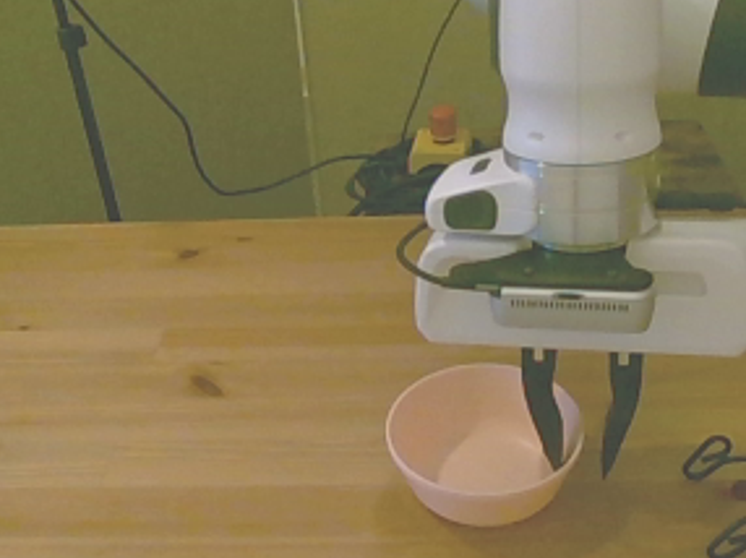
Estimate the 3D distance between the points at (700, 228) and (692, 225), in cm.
0.5
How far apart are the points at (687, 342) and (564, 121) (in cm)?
15.3
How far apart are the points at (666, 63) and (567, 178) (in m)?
0.11
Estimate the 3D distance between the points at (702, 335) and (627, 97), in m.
0.15
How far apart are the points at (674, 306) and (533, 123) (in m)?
0.13
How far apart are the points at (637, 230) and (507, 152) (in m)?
0.08
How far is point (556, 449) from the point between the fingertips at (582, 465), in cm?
2.6
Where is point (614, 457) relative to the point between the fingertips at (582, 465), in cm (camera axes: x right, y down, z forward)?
1.6, -0.8, -2.1
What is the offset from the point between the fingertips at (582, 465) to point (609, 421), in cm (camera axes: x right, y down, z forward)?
1.1, -3.2, -3.1
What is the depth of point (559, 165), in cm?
53.9
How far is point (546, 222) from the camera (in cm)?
55.4
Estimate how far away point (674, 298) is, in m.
0.58
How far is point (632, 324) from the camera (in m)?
0.59
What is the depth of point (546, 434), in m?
0.65
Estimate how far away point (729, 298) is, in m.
0.57
